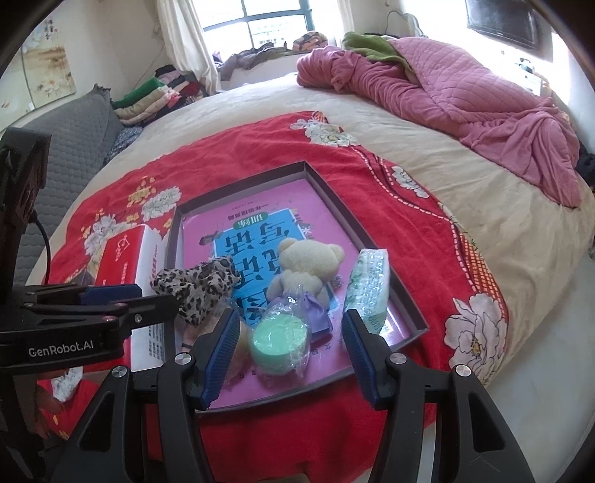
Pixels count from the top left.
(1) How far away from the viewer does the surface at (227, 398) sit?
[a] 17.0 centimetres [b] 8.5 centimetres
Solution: a
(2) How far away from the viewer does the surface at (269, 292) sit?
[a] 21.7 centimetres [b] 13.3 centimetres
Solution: a
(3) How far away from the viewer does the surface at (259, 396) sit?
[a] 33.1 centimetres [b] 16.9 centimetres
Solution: b
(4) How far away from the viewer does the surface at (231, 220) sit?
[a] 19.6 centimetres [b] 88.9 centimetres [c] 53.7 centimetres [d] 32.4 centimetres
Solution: d
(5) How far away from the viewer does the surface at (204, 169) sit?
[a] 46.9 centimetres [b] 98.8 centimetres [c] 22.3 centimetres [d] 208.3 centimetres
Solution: a
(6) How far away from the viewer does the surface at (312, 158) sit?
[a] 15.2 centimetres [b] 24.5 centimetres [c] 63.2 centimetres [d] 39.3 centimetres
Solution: d
